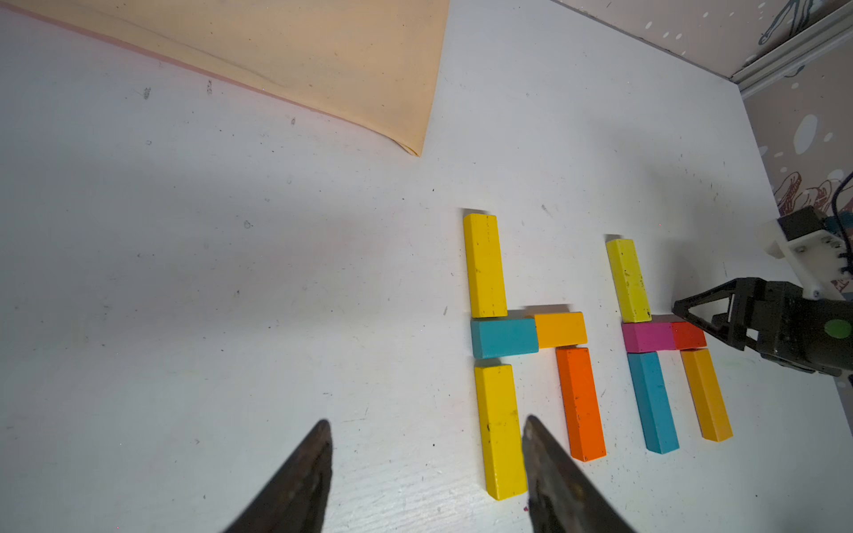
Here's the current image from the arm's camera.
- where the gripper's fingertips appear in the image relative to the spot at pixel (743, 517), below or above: above
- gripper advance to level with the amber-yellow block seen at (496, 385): 5in
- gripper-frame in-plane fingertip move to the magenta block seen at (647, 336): right 10in / down 5in
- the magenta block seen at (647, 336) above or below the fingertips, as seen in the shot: above
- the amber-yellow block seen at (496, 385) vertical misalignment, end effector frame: down 4in
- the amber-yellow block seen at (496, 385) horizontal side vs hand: right
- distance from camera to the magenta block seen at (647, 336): 13in
